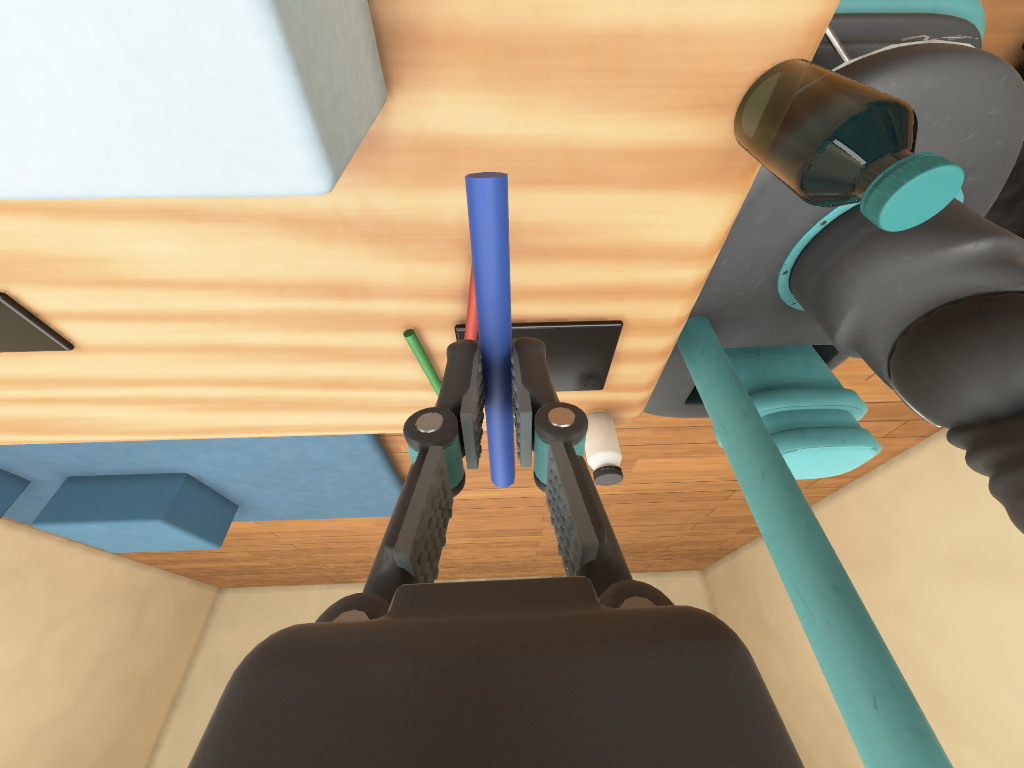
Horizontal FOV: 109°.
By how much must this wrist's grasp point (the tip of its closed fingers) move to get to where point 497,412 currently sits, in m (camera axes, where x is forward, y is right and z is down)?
(0.011, 0.000, 0.010)

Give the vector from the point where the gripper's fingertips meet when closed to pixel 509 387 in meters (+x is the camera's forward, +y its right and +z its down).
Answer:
(0.006, 0.004, 0.000)

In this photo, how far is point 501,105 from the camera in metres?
0.23

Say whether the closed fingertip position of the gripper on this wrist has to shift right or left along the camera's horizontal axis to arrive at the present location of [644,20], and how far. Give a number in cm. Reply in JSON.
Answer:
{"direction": "right", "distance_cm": 7.8}

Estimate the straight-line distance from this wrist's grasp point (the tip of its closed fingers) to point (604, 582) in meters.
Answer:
0.08

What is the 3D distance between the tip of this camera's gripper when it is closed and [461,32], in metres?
0.21

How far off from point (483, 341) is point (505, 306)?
0.01 m

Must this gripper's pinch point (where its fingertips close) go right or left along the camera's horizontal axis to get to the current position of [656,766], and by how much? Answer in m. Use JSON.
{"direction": "right", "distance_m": 0.021}

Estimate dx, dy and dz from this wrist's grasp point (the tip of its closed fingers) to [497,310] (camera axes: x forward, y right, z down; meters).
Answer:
(-0.016, 0.001, -0.025)

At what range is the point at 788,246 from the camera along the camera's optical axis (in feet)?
1.40

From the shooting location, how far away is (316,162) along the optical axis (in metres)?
0.14

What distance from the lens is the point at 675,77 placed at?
0.22 meters

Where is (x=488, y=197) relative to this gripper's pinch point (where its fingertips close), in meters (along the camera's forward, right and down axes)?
(-0.036, -0.001, -0.052)

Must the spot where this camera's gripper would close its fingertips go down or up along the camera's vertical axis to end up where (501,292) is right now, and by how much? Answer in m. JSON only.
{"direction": "up", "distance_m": 0.030}

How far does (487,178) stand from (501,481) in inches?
4.94

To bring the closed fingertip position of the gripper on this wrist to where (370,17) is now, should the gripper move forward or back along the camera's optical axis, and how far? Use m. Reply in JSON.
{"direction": "forward", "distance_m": 0.055}

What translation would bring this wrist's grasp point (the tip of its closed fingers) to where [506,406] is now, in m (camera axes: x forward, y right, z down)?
(0.010, 0.003, 0.008)

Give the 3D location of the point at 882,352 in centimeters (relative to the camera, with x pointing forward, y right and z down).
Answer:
(37.2, 37.4, -3.2)

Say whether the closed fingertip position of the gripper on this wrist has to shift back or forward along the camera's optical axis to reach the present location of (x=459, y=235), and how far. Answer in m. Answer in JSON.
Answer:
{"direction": "forward", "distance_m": 0.160}
